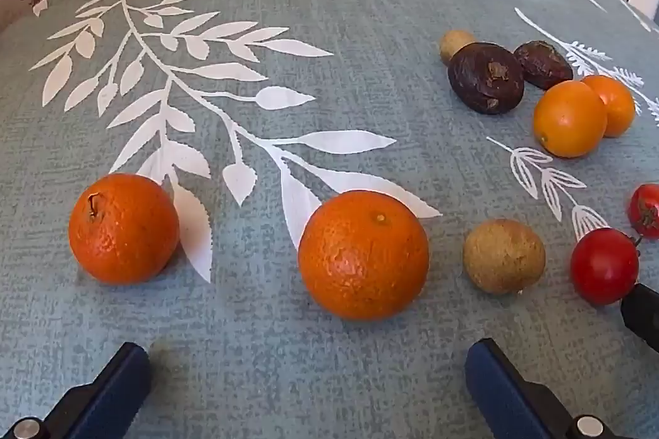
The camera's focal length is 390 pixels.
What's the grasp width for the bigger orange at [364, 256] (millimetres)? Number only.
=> 38
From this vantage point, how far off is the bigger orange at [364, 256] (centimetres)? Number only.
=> 10.1
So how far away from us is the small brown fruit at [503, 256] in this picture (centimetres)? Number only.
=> 11.0
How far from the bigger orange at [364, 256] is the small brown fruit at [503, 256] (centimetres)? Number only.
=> 4.7
